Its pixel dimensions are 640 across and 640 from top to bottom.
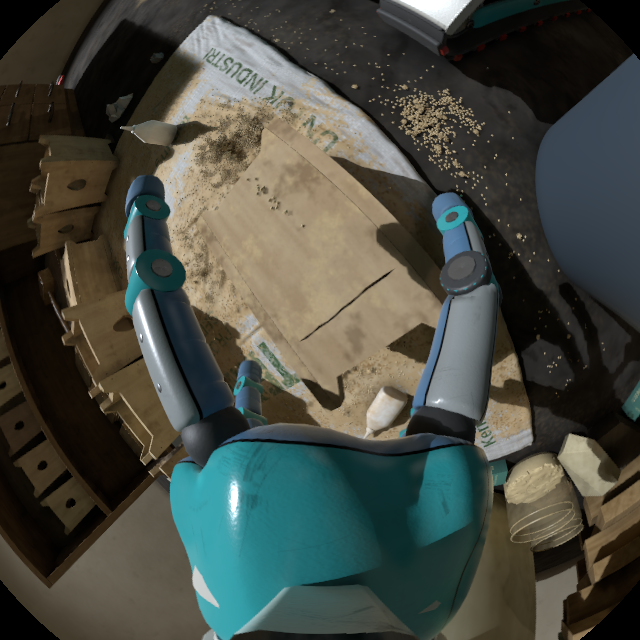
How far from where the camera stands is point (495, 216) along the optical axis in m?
0.176

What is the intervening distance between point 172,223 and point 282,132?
9.96 inches

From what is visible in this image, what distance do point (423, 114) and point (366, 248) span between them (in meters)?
0.178

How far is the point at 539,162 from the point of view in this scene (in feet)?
0.424

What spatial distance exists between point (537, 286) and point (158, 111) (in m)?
0.552

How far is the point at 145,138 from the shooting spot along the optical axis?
0.660ft

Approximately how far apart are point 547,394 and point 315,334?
0.302m

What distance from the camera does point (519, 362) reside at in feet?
0.690

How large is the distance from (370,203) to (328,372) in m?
0.099

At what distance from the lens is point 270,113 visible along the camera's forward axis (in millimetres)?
195

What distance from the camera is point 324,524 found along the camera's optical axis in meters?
0.024

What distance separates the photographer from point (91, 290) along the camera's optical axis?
0.327 metres

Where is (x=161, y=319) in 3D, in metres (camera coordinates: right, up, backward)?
(-0.035, 0.000, -0.047)

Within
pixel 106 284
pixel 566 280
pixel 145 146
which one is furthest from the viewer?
pixel 106 284

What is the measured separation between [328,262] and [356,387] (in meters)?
0.187

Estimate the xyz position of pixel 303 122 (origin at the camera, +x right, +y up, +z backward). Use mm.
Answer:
(-16, 194, -190)

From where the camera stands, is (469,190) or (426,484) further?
(469,190)

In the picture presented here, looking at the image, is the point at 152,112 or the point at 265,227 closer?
the point at 265,227

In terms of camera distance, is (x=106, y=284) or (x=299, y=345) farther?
(x=106, y=284)

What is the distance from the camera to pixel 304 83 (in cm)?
17.1

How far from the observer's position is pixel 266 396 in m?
0.335

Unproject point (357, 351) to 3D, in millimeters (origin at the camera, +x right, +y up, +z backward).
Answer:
(21, -18, -138)

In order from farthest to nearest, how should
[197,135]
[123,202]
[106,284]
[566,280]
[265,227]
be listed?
1. [106,284]
2. [123,202]
3. [197,135]
4. [566,280]
5. [265,227]
